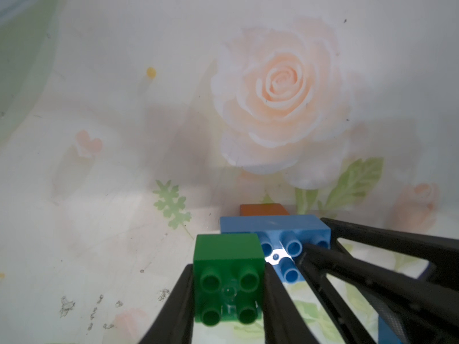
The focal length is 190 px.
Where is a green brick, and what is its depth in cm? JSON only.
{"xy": [229, 257], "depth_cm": 8.3}
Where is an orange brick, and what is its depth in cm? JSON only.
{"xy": [273, 208], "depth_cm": 14.4}
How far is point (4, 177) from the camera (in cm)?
12.7
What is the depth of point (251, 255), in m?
0.084
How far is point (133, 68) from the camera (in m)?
0.126
